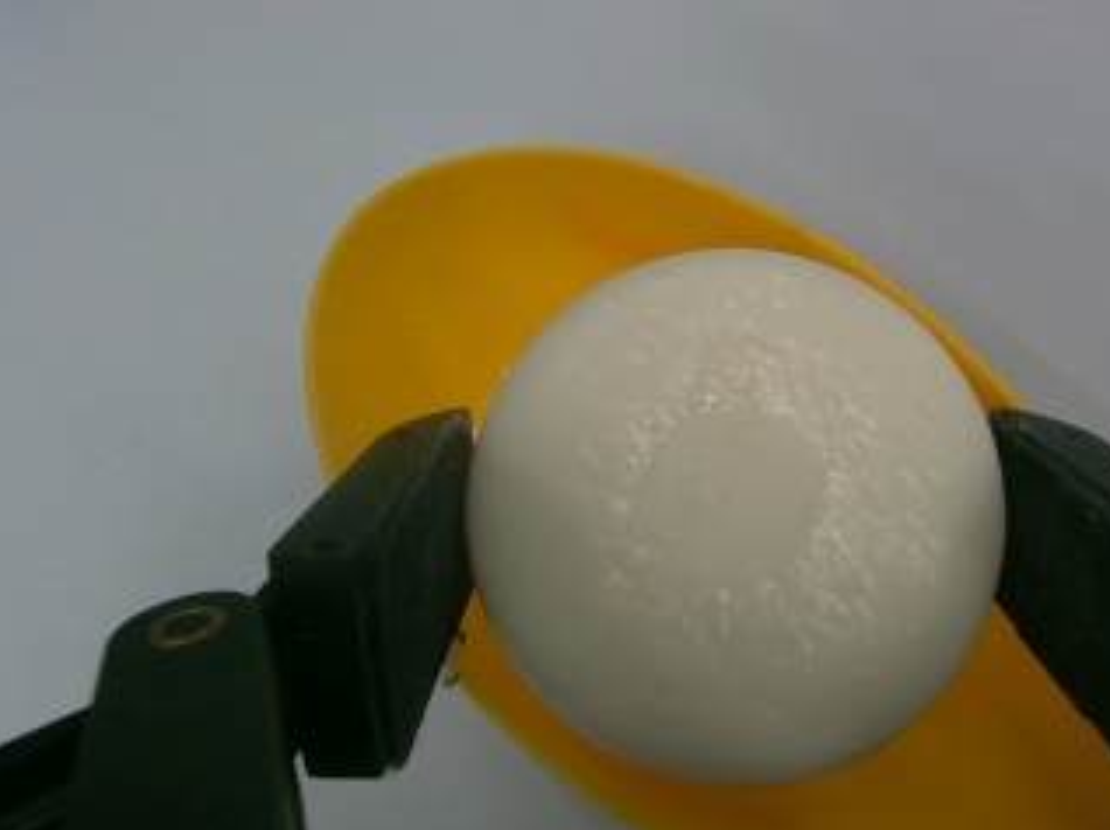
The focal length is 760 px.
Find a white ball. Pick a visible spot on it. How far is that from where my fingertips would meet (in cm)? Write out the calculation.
Where the fingertips would meet: pixel (727, 464), depth ~ 11.2 cm
White ball: pixel (737, 495), depth ~ 7.4 cm
Forward = object depth - fingertip depth = 7.4 - 11.2 = -3.8 cm
Right of the fingertips ~ -0.2 cm
Down from the fingertips ~ 0.1 cm
Distance = sqrt(forward**2 + right**2 + down**2) = sqrt((-3.8)**2 + (-0.2)**2 + 0.1**2) = 3.8 cm
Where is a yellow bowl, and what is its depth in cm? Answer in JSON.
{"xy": [463, 253], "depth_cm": 11.9}
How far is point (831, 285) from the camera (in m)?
0.082
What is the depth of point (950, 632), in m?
0.075
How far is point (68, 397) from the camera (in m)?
0.172
